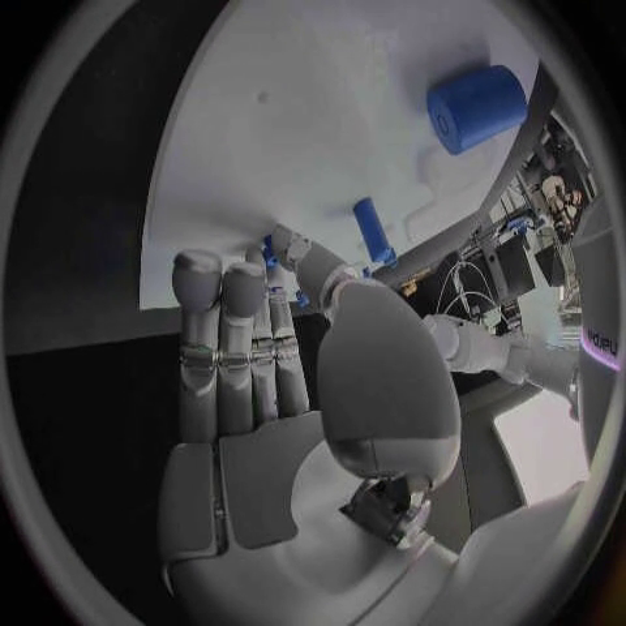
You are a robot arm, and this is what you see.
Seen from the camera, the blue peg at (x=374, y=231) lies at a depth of 11.1 cm.
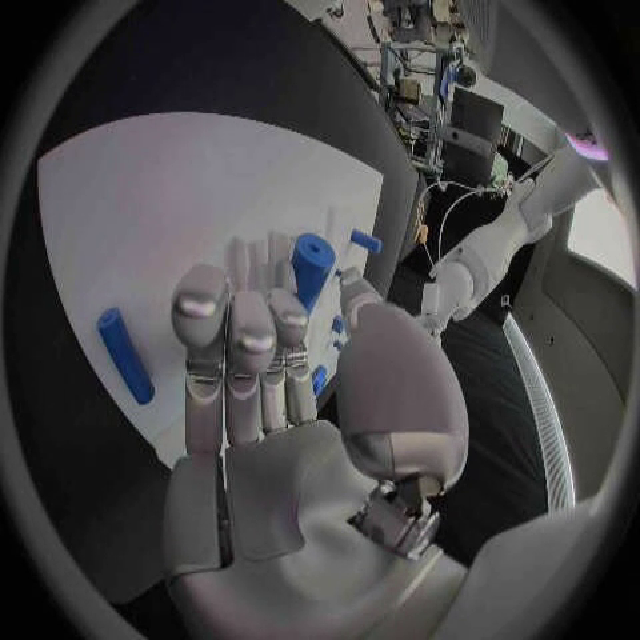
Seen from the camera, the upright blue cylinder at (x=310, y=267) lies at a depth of 13.3 cm.
